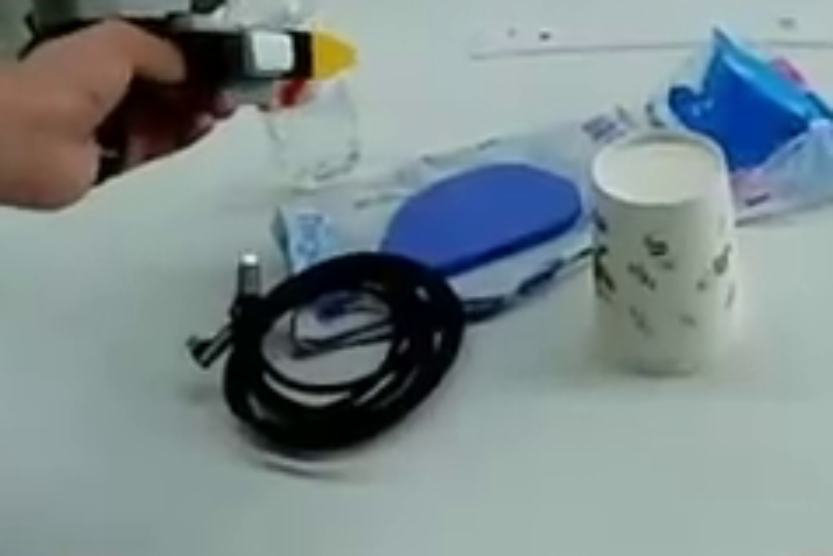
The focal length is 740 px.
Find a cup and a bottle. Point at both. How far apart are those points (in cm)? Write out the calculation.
Cup: pixel (670, 302), depth ≈ 27.6 cm
Bottle: pixel (313, 127), depth ≈ 45.5 cm
Gap in the image plane ≈ 19.9 cm
Depth gap = 45.5 - 27.6 = 17.9 cm
Straight-line distance = √(gap in the image plane² + depth gap²) = √(19.9² + 17.9²) = 26.8 cm
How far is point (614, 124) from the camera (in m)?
0.420
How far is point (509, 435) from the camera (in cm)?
28.9
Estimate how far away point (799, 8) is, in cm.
53.0
